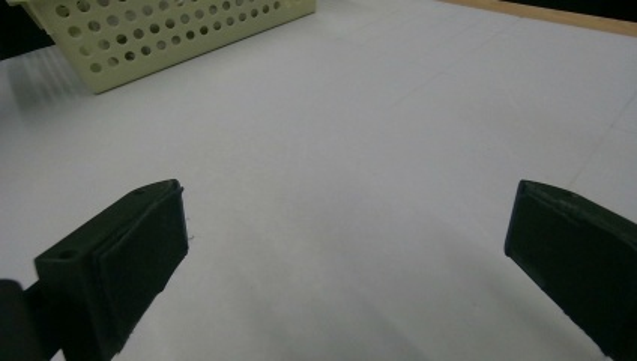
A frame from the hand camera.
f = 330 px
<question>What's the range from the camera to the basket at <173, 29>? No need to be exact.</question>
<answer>approx. 0.31 m</answer>
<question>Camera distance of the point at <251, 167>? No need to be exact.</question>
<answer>approx. 0.20 m</answer>
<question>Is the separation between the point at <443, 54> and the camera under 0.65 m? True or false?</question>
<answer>true</answer>
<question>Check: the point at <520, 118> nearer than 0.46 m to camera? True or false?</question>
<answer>true</answer>
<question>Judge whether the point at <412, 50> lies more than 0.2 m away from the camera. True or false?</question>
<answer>true</answer>
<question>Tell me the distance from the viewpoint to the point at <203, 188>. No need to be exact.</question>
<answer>approx. 0.20 m</answer>
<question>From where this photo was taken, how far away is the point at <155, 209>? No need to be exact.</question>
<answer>approx. 0.08 m</answer>
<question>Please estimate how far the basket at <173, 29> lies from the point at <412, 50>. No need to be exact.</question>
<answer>approx. 0.22 m</answer>
